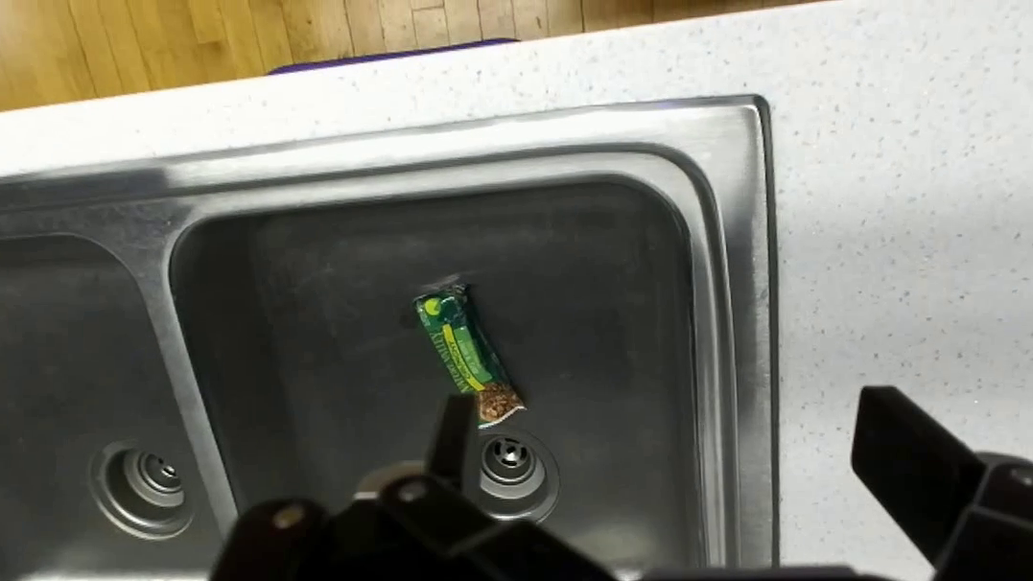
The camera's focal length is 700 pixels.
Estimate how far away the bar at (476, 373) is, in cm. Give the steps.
True span ≈ 13.3 cm
Opposite edges: (434, 285), (500, 422)
Span in the image = √((500 − 434)² + (422 − 285)²) = 152 px
Distance from the camera = focal length × true span ÷ span in the image = 700 × 13.3 ÷ 152 = 61.2 cm
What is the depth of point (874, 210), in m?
0.406
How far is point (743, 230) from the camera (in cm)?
41.6
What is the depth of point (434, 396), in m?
0.635
